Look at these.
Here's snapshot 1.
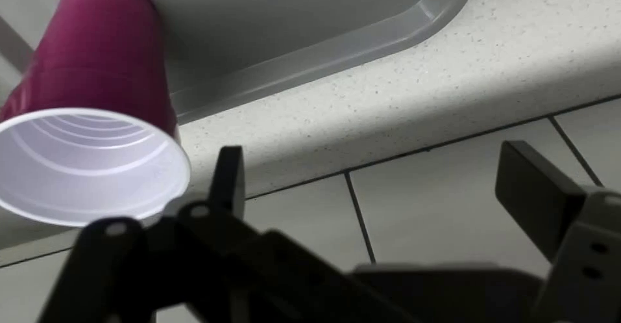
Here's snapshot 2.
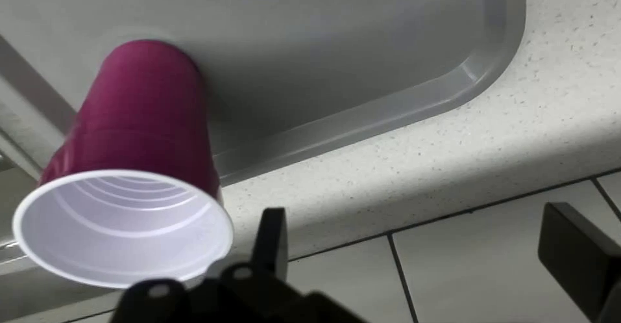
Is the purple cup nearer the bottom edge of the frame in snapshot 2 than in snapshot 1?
yes

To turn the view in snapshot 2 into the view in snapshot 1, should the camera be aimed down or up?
down

